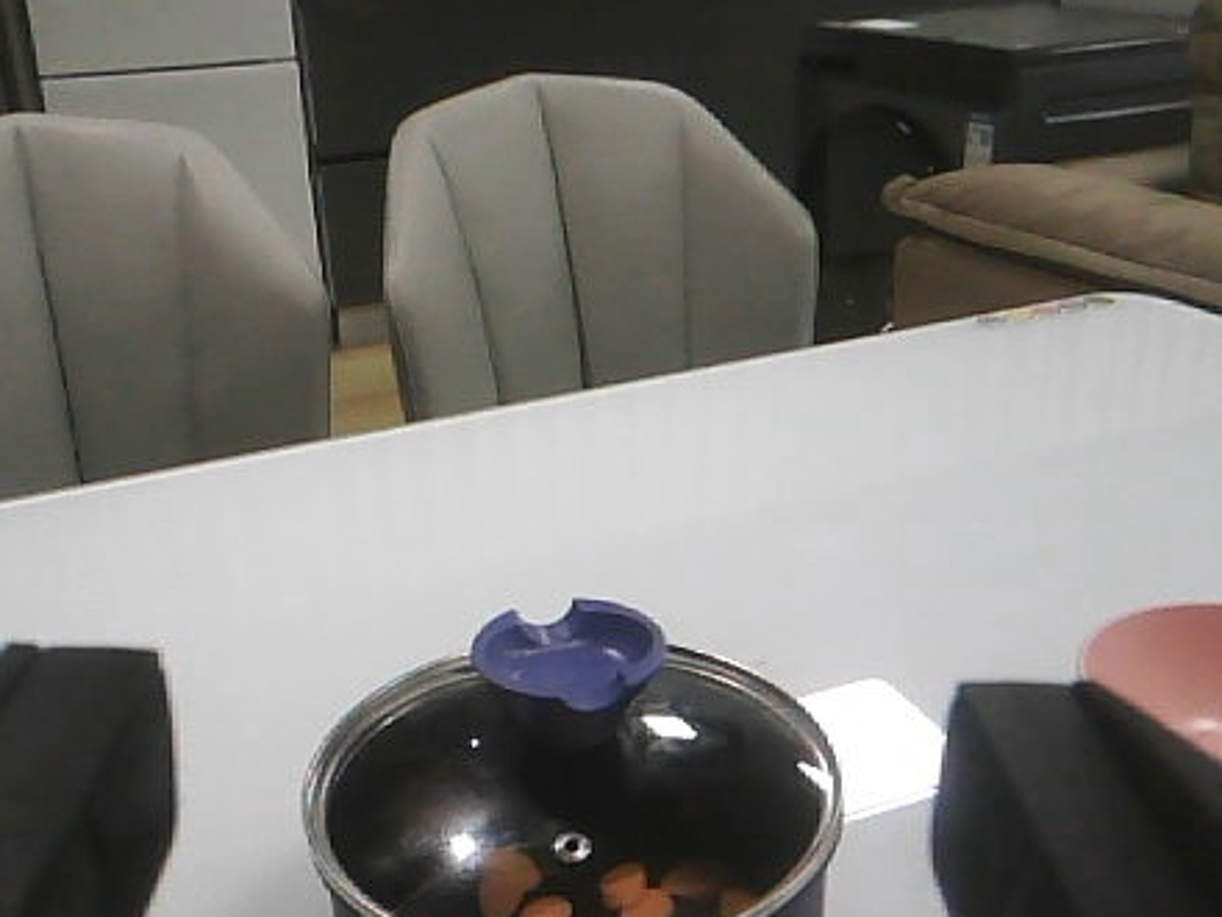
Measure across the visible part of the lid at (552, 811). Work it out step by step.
True size ≈ 16.5 cm
Edges: (310, 830), (836, 789)
Apparent size = √((836 - 310)² + (830 - 789)²) = 528 px
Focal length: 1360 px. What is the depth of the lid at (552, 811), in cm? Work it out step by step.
Depth = focal length × true size / apparent size = 1360 × 16.5 / 528 = 42.5 cm
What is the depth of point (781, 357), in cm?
106.3
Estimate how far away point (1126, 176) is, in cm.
192.8
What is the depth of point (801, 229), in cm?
142.5
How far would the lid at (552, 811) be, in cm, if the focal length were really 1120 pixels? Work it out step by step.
Depth = focal length × true size / apparent size = 1120 × 16.5 / 528 = 35.0 cm
